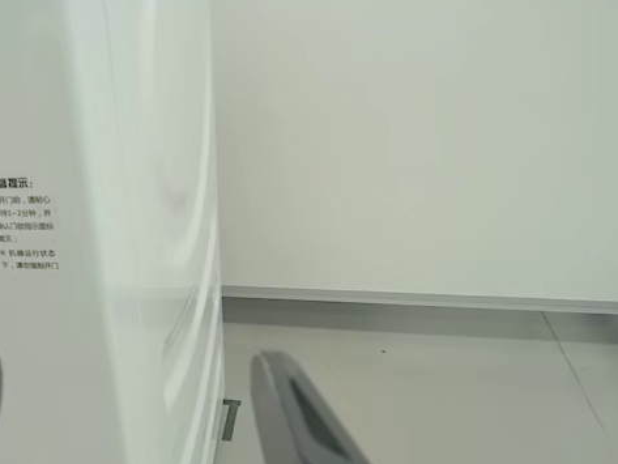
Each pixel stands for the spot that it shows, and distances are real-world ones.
What's the length of the vector from the spot at pixel (401, 171) to the spot at pixel (322, 5)?
about 20.5 centimetres
Is the spot at pixel (234, 58) less than 200 centimetres away from where the picture was taken? Answer yes or no.
yes
Estimate the distance from the camera to the spot at pixel (401, 171).
about 83.4 centimetres
Please tell me the depth of the spot at pixel (404, 349) as seen from the camera.
about 91.7 centimetres
How far away from the viewer does the spot at pixel (79, 103) sit?
about 23.9 centimetres
